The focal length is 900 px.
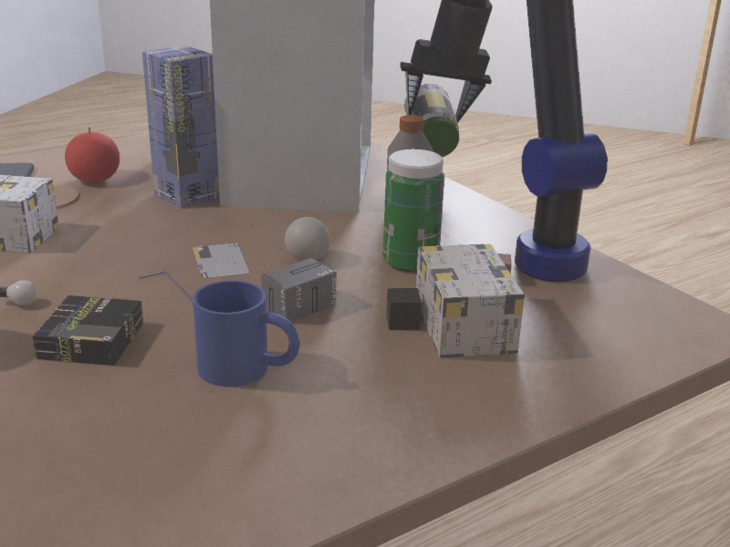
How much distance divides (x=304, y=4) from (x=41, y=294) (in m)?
0.456

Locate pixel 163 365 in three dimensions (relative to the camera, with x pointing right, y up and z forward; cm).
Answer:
(-19.0, -8.6, 85.2)

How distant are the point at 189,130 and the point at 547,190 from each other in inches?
18.45

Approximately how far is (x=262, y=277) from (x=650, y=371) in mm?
397

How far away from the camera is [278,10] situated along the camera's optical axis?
1.089 metres

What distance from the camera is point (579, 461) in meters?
2.077

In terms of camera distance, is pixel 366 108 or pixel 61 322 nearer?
pixel 61 322

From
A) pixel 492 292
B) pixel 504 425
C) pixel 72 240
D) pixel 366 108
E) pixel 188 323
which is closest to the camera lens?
pixel 504 425

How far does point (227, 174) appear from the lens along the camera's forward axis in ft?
3.894

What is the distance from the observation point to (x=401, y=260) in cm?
103.2

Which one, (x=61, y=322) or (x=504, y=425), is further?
(x=61, y=322)

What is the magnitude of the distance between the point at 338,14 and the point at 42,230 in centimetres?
44.1

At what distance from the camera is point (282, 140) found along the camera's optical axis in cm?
116.1

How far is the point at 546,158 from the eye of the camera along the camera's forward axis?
3.199ft

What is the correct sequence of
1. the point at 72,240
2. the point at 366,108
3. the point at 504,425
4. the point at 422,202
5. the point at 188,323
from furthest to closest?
1. the point at 366,108
2. the point at 72,240
3. the point at 422,202
4. the point at 188,323
5. the point at 504,425

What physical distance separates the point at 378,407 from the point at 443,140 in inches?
21.72

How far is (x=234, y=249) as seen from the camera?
1.084 meters

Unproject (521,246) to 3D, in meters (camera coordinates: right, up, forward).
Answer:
(0.179, 0.031, 1.037)

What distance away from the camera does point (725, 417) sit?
7.385ft

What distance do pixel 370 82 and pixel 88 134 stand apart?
0.420 m

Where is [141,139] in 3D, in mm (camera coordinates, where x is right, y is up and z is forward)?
(-358, 216, 1451)

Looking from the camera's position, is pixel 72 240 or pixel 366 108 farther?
pixel 366 108

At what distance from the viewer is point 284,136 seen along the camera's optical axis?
1159 mm
